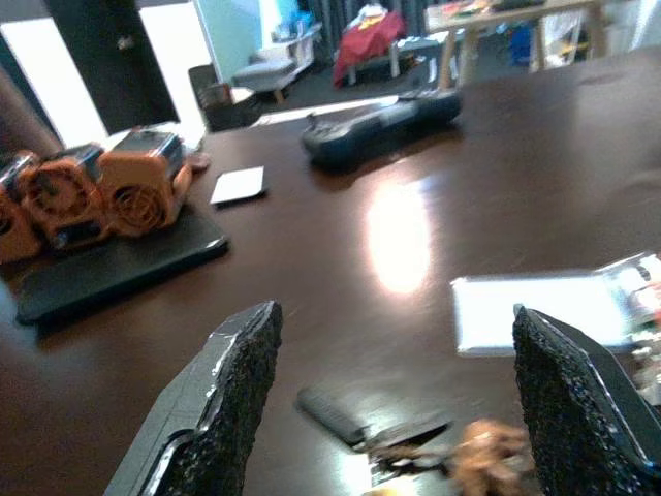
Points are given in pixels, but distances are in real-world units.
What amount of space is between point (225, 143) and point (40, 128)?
276 millimetres

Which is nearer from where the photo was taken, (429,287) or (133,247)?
(429,287)

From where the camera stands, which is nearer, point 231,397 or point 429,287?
point 231,397

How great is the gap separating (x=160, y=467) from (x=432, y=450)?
0.464 ft

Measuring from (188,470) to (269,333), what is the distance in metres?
0.04

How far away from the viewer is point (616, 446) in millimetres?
65

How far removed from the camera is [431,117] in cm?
53.9

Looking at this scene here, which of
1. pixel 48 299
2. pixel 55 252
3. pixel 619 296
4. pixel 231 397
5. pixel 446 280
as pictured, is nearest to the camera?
pixel 231 397

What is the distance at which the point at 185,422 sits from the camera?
67 mm

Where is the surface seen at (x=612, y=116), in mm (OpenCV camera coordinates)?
(312, -146, 472)

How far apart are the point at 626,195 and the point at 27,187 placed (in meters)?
0.52

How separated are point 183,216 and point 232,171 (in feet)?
0.49

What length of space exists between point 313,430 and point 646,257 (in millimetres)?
218

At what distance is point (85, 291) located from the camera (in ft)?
1.10

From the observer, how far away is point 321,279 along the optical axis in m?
0.31

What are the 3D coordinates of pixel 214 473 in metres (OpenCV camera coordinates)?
(-0.020, 0.037, 0.069)

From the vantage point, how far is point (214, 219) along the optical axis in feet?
1.45

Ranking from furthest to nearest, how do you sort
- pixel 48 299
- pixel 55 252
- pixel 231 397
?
pixel 55 252, pixel 48 299, pixel 231 397

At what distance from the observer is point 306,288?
0.981 ft

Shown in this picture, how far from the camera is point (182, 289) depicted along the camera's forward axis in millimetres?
332

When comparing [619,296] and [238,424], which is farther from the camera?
[619,296]

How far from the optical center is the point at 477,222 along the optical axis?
33.1 cm

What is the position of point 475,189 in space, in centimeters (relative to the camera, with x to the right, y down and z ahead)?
(12.8, -5.2, 38.3)
